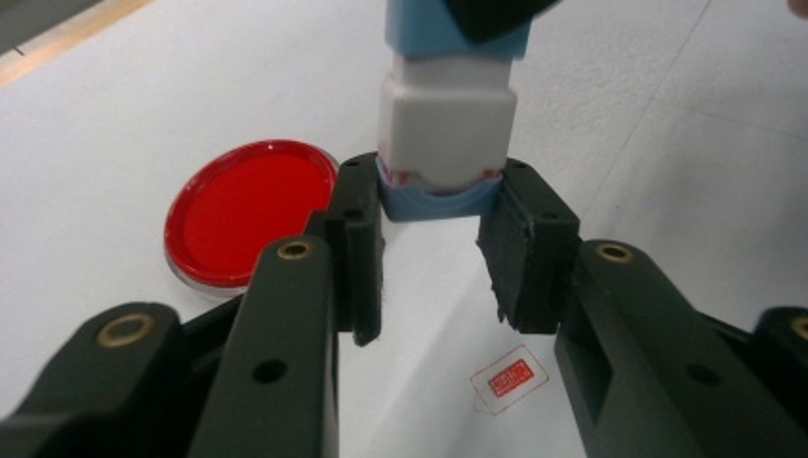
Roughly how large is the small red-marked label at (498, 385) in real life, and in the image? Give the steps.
Physical size ≈ 2.4 cm
Edge pixels: (476, 400), (537, 361)
Size in pixels = √((537 − 476)² + (400 − 361)²) = 72 px
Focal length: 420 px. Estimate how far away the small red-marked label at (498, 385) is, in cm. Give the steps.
Distance from the camera = focal length × physical size ÷ size in pixels = 420 × 2.4 ÷ 72 = 14.0 cm
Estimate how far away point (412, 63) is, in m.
0.084
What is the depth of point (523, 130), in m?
0.197
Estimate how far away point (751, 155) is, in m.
0.170
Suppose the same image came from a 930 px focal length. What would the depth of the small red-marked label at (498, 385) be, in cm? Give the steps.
Distance from the camera = focal length × physical size ÷ size in pixels = 930 × 2.4 ÷ 72 = 31.0 cm
